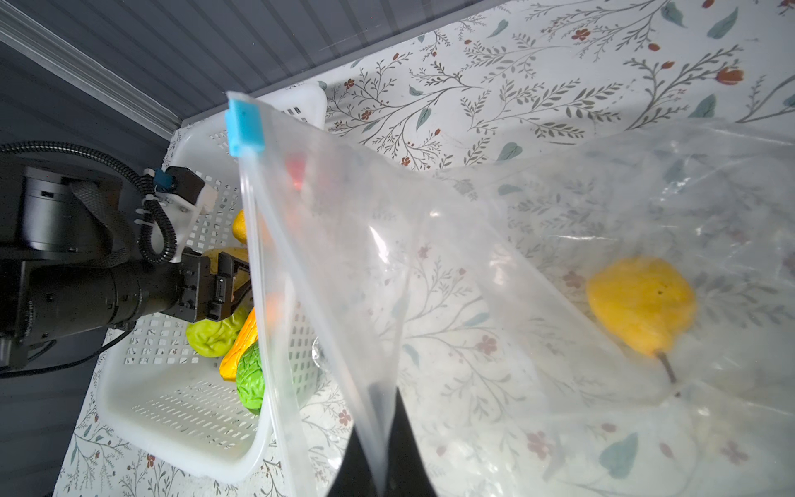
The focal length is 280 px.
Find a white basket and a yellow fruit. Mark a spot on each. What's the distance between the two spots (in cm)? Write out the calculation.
White basket: pixel (167, 402), depth ≈ 32.8 cm
Yellow fruit: pixel (642, 297), depth ≈ 20.4 cm
Difference in the image plane ≈ 46.5 cm
Depth difference = 32.8 − 20.4 = 12.4 cm
Straight-line distance = √(difference in the image plane² + depth difference²) = √(46.5² + 12.4²) = 48.1 cm
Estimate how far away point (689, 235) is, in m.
0.214
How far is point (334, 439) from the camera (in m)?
0.289
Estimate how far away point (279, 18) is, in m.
0.448
